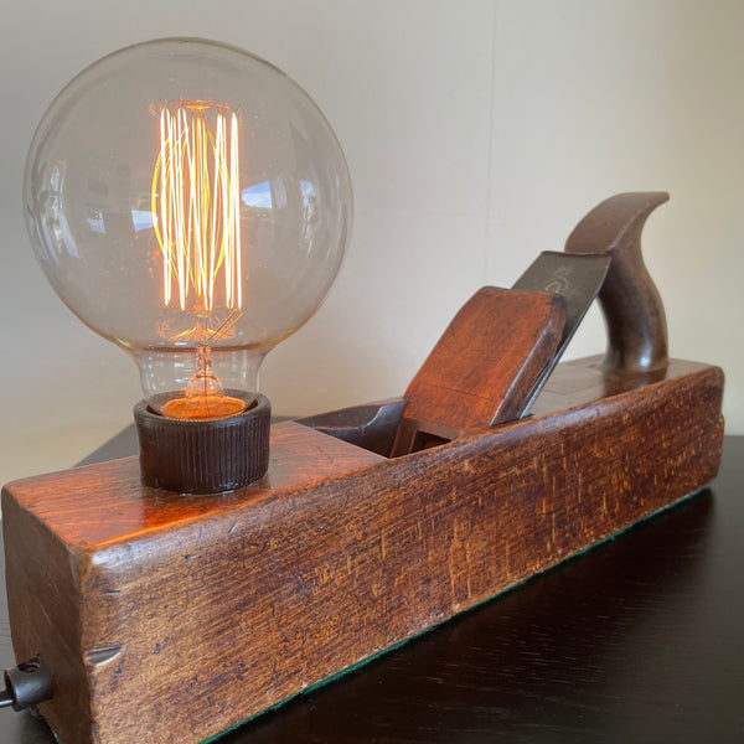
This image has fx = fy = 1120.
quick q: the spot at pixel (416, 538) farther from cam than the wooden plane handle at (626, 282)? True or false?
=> False.
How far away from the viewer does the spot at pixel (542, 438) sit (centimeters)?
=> 47.0 cm.
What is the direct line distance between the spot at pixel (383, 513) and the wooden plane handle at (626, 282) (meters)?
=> 0.238 m.
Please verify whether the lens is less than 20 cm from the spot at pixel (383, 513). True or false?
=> False.
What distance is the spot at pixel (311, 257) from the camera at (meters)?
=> 0.401 m.
